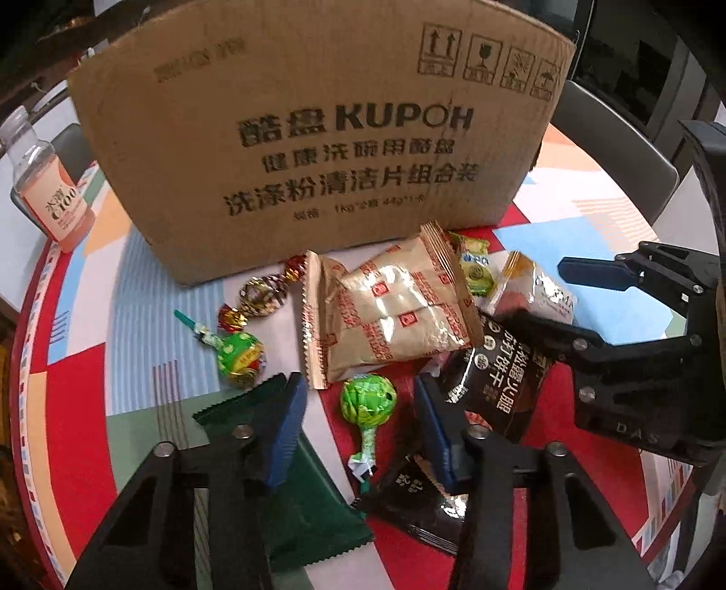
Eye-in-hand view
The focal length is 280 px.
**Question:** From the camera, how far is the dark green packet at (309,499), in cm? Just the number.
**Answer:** 10.1

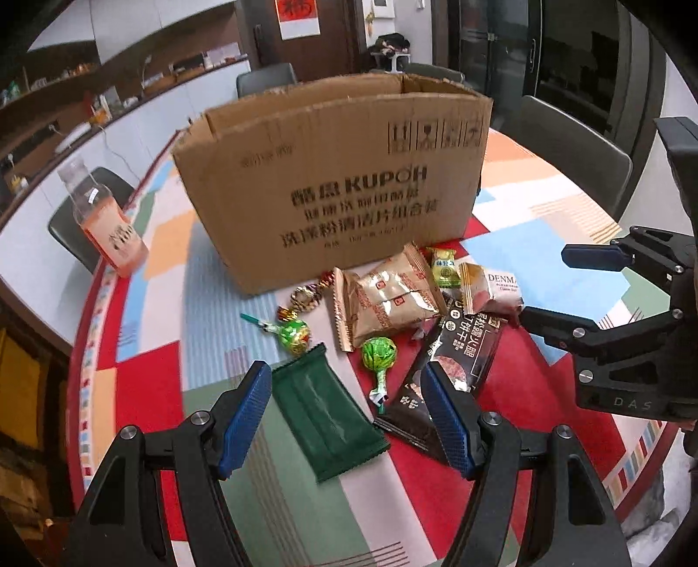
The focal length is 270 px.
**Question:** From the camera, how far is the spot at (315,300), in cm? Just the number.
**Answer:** 22.5

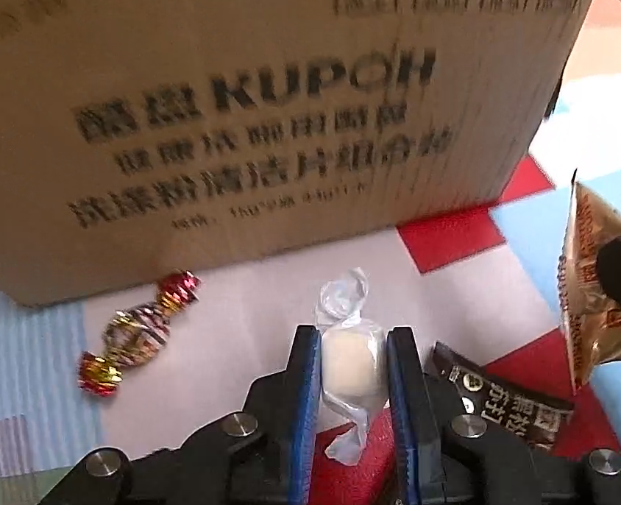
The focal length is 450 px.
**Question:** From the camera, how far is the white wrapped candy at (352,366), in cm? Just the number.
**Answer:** 12.0

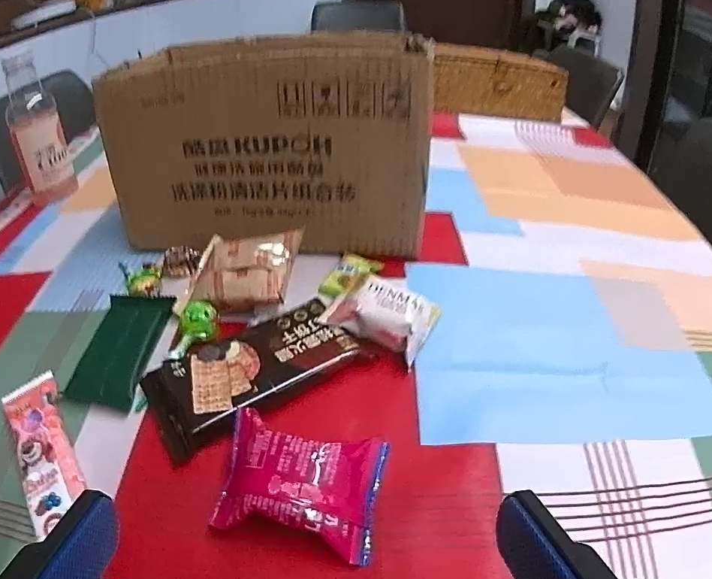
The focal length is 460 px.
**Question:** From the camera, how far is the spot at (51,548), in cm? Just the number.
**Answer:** 6.5

